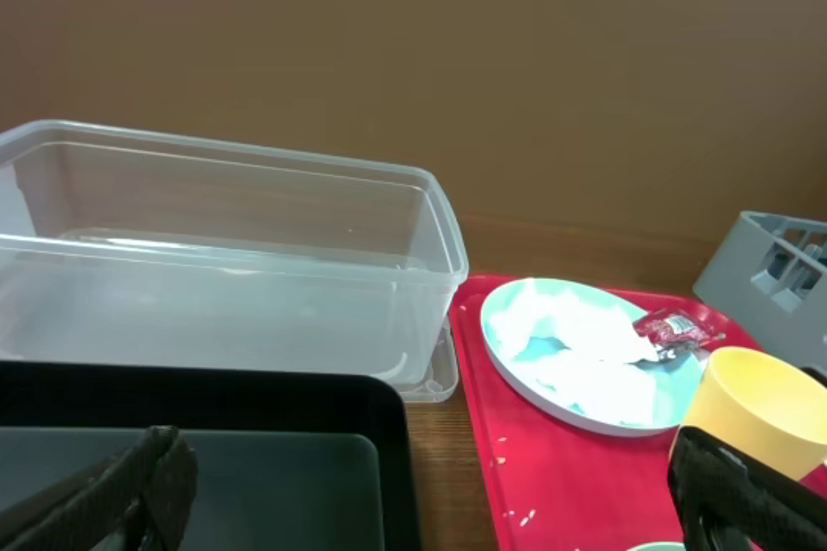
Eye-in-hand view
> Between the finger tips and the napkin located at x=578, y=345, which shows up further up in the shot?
the napkin located at x=578, y=345
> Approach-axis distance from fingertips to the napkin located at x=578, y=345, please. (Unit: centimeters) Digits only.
27.0
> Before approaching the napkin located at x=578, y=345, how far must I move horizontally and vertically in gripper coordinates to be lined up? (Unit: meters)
0.119 to the right, 0.157 down
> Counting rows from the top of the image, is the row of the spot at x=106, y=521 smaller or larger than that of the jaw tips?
larger
